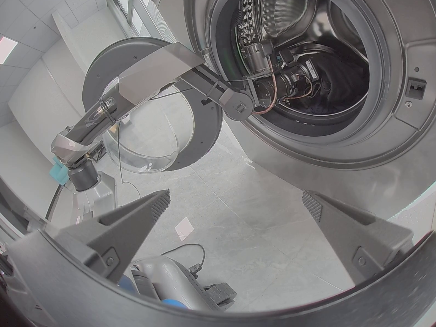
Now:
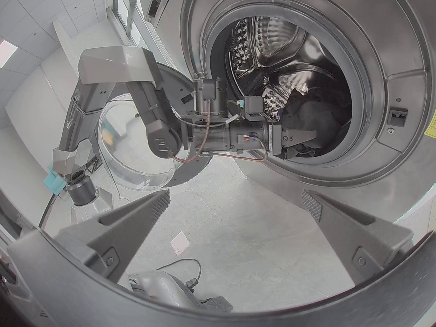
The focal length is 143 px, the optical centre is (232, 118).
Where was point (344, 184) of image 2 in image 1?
[356, 166]
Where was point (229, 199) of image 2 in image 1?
[233, 183]
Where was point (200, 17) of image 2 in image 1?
out of view
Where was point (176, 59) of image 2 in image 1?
[179, 36]
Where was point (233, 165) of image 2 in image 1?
[238, 149]
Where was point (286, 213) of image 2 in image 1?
[291, 198]
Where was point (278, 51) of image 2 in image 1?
[285, 31]
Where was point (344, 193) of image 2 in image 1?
[355, 177]
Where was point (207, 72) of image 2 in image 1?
[213, 48]
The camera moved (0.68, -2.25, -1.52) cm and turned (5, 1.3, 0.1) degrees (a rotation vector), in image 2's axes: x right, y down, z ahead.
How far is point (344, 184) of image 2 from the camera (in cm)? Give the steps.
In image 1: (356, 166)
Lens distortion: too large to triangulate
Depth by eye ≈ 21.6 cm
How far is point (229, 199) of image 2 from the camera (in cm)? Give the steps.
In image 1: (233, 183)
Lens distortion: too large to triangulate
Depth by eye ≈ 61.5 cm
